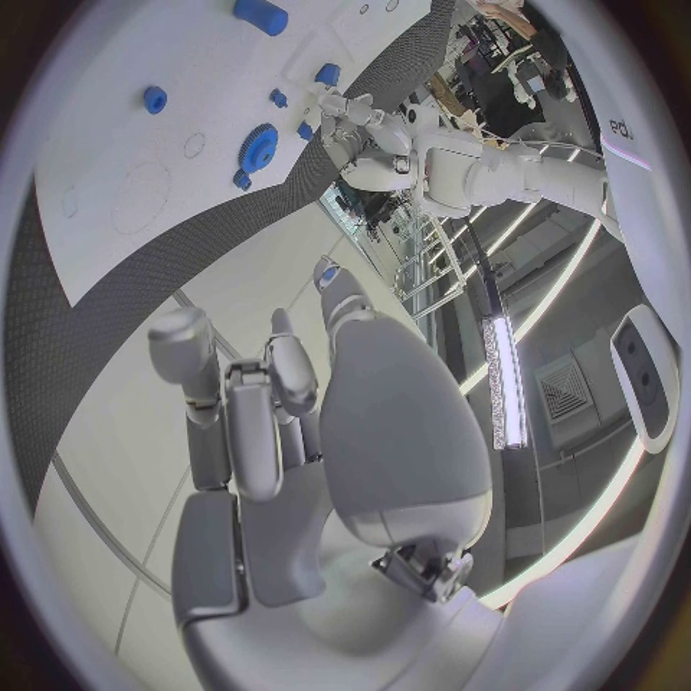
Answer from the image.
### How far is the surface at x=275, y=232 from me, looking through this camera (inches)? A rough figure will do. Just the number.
45

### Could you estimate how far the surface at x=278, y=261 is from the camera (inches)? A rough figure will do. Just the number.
47

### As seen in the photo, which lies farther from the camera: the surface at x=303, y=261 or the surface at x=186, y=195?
surface at x=303, y=261

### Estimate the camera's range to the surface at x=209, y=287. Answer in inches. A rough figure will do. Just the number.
36

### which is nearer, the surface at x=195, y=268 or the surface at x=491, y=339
surface at x=195, y=268

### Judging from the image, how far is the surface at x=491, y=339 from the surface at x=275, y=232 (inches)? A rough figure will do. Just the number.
49

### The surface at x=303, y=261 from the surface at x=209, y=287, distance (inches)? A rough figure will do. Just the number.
26

